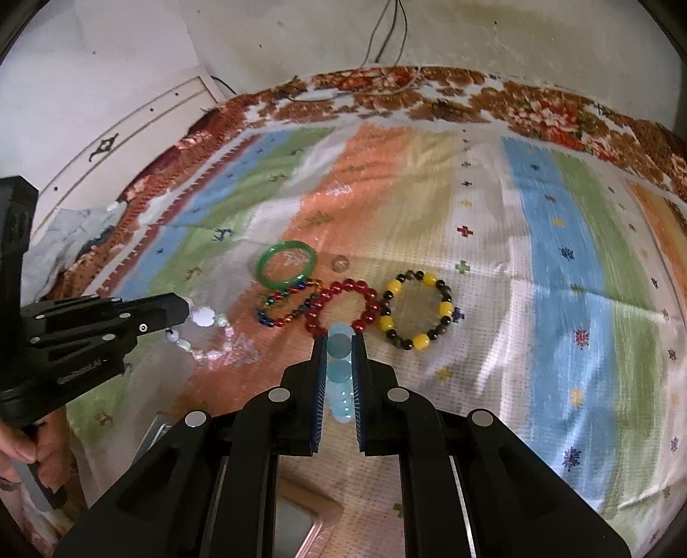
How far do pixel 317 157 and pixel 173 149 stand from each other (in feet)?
2.12

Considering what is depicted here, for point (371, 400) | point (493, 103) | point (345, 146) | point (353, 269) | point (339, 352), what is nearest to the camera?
point (371, 400)

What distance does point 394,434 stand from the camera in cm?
6.7

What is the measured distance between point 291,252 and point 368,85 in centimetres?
71.4

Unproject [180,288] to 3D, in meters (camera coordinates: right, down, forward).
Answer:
(-0.223, 0.013, 0.323)

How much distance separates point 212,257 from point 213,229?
71mm

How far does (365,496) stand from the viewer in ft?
0.49

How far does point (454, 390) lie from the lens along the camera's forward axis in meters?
0.19

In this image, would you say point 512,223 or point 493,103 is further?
point 493,103

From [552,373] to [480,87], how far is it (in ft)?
2.56

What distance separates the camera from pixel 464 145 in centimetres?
43.5

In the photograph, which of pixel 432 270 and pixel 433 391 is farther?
pixel 432 270

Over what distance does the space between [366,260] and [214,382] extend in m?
0.21

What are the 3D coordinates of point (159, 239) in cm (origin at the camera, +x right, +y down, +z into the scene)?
(-34.6, -7.5, 42.2)

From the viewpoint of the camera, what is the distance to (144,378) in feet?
0.76

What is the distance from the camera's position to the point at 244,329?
0.876 ft

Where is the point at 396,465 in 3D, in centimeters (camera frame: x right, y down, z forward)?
(3.9, 13.9, 16.4)

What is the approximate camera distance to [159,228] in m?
0.45

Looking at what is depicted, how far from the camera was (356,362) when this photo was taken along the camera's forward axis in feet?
0.32

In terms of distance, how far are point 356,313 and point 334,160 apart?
0.32 meters

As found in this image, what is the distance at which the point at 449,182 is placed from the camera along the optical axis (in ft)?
1.20

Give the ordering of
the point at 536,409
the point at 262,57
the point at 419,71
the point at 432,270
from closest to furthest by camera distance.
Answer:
1. the point at 536,409
2. the point at 432,270
3. the point at 419,71
4. the point at 262,57

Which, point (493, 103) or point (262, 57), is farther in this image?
point (262, 57)
